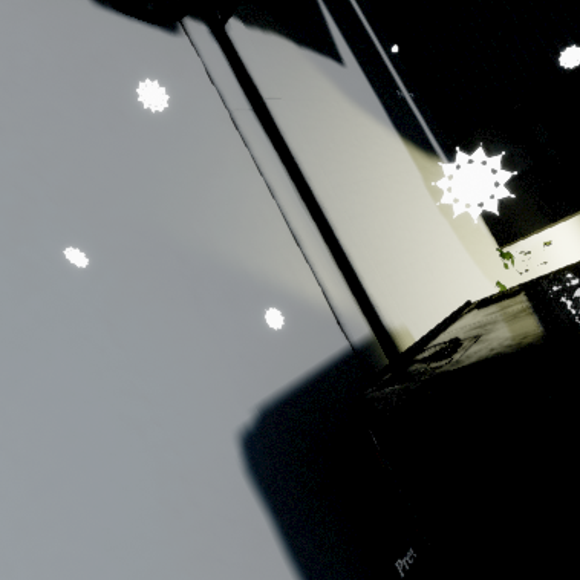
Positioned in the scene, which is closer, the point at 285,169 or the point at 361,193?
the point at 285,169

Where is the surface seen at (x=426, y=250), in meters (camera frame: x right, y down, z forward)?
(1.84, -0.56, 7.06)

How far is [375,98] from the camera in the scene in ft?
26.2

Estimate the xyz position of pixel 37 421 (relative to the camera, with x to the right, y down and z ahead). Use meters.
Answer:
(-1.63, 0.85, 2.99)

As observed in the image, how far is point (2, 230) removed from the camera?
3286 mm

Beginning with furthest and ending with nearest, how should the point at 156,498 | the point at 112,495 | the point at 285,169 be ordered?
the point at 285,169 → the point at 156,498 → the point at 112,495

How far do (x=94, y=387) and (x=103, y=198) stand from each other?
64.2 inches

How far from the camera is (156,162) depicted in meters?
4.55

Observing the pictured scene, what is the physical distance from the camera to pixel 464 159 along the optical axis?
1.35m

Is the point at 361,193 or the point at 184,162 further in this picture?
the point at 361,193

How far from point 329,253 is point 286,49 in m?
3.00

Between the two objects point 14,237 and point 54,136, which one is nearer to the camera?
point 14,237

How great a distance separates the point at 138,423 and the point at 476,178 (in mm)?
2926

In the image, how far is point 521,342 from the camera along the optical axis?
2.86m

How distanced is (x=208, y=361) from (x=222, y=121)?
2895mm

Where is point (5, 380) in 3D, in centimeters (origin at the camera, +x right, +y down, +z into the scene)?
(-183, 58, 294)

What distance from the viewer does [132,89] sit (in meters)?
4.73

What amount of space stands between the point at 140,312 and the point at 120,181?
48.8 inches

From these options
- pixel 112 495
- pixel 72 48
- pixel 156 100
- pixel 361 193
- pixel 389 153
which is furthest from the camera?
pixel 389 153

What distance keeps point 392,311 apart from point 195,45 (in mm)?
3867

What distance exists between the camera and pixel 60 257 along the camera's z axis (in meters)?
3.52

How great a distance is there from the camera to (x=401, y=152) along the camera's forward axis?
7.83 m

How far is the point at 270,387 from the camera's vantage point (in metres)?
4.47
